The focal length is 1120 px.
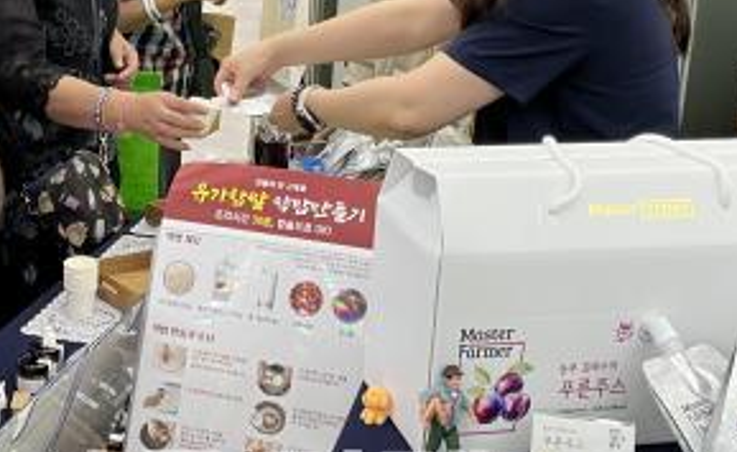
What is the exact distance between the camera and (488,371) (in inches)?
40.9

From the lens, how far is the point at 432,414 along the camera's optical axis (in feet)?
3.38

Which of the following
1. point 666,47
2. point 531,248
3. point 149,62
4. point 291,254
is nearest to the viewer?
point 531,248

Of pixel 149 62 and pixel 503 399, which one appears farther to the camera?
pixel 149 62

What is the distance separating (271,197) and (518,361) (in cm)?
42

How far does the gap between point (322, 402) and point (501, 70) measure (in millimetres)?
566

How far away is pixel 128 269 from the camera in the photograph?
5.93 feet

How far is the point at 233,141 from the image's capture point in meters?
5.33

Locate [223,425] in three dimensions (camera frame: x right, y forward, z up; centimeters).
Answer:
(-17, 131, -23)

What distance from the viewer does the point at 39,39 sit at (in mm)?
1825

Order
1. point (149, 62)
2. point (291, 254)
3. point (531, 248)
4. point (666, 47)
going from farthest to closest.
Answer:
1. point (149, 62)
2. point (666, 47)
3. point (291, 254)
4. point (531, 248)

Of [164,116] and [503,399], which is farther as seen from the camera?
[164,116]

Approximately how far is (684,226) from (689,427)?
179 mm

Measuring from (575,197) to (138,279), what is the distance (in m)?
0.95

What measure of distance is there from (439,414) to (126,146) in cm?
133

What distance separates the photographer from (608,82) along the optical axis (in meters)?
1.62

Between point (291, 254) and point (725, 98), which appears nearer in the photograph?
point (291, 254)

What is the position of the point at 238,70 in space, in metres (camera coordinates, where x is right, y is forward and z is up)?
(-0.24, 2.00, 0.28)

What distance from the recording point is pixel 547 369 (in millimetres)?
1051

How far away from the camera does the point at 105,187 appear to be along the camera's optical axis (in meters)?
2.01

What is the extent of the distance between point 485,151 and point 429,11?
0.98m

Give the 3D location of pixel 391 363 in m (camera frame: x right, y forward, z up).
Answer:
(0.02, 1.10, -0.13)

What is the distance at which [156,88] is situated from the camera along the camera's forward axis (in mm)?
2224
